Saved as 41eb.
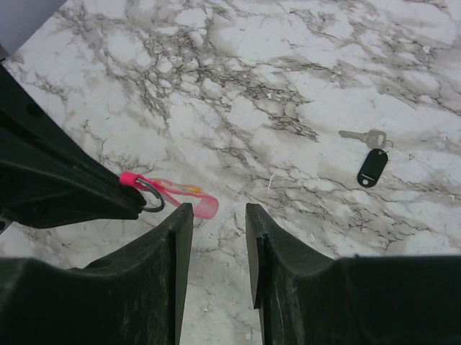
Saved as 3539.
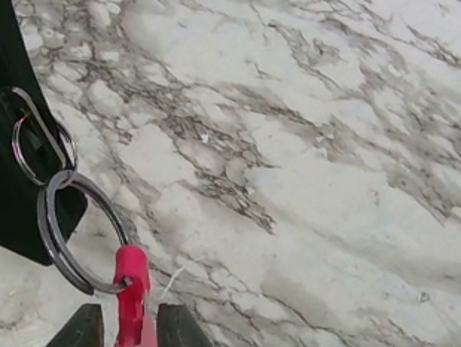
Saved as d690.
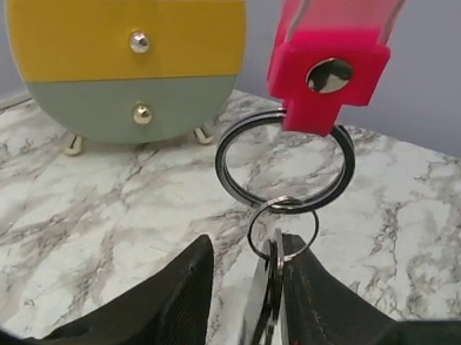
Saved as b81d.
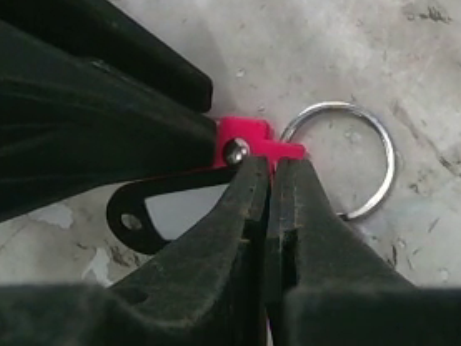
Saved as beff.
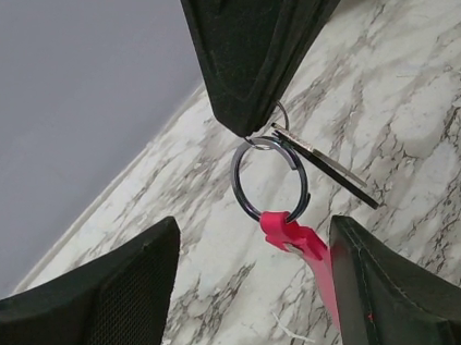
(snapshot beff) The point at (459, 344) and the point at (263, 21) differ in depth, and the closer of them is the point at (459, 344).
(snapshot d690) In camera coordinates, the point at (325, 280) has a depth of 10 cm.
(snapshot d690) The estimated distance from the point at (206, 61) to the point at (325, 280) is 43 cm.
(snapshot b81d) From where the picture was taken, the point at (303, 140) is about 17 cm away.
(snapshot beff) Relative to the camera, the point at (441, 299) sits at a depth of 7 cm.
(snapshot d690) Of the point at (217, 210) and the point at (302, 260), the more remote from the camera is the point at (217, 210).
